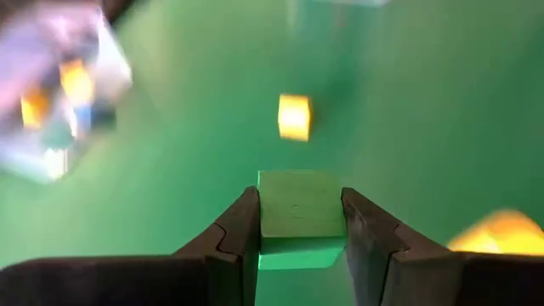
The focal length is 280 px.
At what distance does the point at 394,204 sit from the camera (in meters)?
0.237

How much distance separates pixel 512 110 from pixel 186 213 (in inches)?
13.07

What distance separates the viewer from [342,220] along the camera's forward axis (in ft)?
0.300

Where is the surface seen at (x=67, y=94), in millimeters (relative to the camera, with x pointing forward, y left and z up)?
(358, 271, 80)

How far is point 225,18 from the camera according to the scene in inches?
17.31

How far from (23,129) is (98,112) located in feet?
0.398

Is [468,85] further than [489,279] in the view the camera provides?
Yes

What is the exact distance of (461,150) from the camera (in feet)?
0.828

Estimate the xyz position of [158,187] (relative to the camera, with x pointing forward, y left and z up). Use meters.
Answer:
(0.286, 0.120, -0.033)

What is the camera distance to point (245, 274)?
0.233 ft

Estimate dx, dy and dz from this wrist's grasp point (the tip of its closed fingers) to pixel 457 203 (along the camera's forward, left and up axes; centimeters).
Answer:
(11.8, -14.3, -2.1)

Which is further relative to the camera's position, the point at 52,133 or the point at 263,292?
the point at 52,133

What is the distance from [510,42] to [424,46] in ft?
0.297

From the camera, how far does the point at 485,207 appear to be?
8.76 inches

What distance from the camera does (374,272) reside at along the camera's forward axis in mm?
71

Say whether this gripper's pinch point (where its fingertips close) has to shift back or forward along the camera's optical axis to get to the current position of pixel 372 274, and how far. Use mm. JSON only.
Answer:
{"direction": "back", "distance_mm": 37}

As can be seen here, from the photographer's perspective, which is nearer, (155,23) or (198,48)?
(198,48)

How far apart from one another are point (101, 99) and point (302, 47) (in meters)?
0.265

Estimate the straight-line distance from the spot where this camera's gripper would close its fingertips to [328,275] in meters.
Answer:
0.134

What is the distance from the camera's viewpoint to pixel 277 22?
0.410 metres

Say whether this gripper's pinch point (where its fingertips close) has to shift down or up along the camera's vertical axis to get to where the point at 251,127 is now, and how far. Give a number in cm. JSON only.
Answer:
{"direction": "up", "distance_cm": 5.1}

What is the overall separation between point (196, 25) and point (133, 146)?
234 millimetres

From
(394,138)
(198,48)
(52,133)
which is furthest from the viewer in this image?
(198,48)

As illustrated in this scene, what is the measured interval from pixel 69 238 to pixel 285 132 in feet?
0.791

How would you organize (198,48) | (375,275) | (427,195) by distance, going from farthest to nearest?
(198,48) > (427,195) > (375,275)

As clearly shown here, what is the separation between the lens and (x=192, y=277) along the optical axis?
3.6 cm

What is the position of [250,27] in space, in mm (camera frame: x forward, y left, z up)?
(414, 35, 193)
